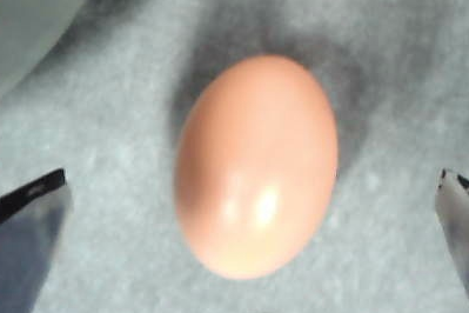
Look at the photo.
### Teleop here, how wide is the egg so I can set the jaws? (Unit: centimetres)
4.2cm

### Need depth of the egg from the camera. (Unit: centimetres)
13.1cm

